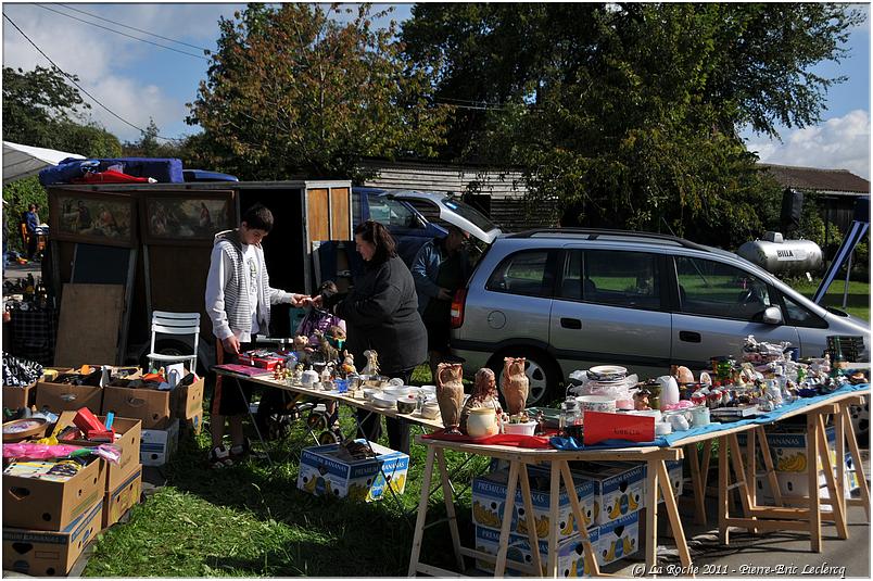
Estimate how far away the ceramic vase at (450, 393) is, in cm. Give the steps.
Edge pixels: (448, 363), (453, 431)
Physical span ≈ 35.5 cm
Span in pixels = √((453 - 448)² + (431 - 363)²) = 68 px
Focal length ≈ 830 px
Depth = focal length × physical span / span in pixels = 830 × 35.5 / 68 = 433.3 cm
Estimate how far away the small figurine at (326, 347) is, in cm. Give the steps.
Edge pixels: (324, 333), (330, 362)
Physical span ≈ 20.9 cm
Span in pixels = √((330 - 324)² + (362 - 333)²) = 30 px
Depth = focal length × physical span / span in pixels = 830 × 20.9 / 30 = 578.2 cm
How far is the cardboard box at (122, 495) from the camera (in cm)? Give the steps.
Edge pixels: (141, 464), (104, 527)
Physical span ≈ 42.8 cm
Span in pixels = √((141 - 104)² + (527 - 464)²) = 73 px
Depth = focal length × physical span / span in pixels = 830 × 42.8 / 73 = 486.6 cm
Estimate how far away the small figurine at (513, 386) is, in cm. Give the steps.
Edge pixels: (514, 357), (514, 415)
Physical span ≈ 30.7 cm
Span in pixels = 415 - 357 = 58 px
Depth = focal length × physical span / span in pixels = 830 × 30.7 / 58 = 439.3 cm
